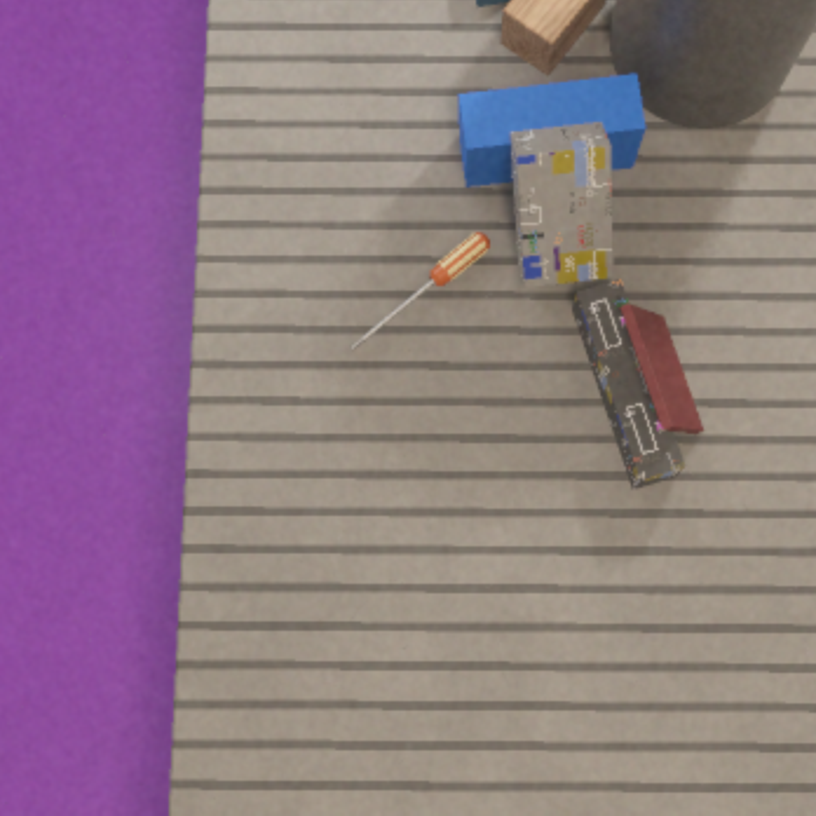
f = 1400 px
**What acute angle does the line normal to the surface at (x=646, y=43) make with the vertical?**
89 deg

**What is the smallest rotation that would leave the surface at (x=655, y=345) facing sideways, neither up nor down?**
28 deg

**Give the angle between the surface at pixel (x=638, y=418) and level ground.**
0 deg

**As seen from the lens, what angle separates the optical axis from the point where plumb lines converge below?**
12 deg

